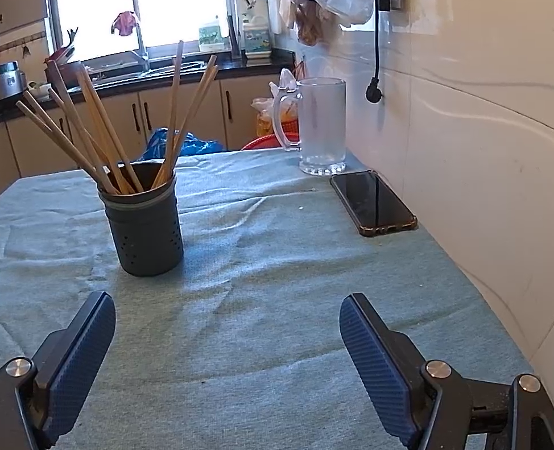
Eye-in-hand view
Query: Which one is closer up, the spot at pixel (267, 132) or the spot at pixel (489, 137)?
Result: The spot at pixel (489, 137) sits closer.
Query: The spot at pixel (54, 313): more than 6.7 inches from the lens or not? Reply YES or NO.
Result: YES
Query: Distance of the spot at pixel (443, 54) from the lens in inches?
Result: About 18.9 inches from the camera.
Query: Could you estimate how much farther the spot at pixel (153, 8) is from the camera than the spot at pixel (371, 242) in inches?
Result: Around 51.0 inches deeper.
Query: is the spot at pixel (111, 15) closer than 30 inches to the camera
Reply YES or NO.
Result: NO
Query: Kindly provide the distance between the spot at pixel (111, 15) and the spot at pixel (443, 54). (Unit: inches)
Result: Somewhere around 78.9 inches.
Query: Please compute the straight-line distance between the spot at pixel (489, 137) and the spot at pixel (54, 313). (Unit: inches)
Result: roughly 23.1 inches
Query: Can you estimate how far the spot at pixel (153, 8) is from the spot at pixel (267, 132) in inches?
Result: Looks like 47.7 inches.
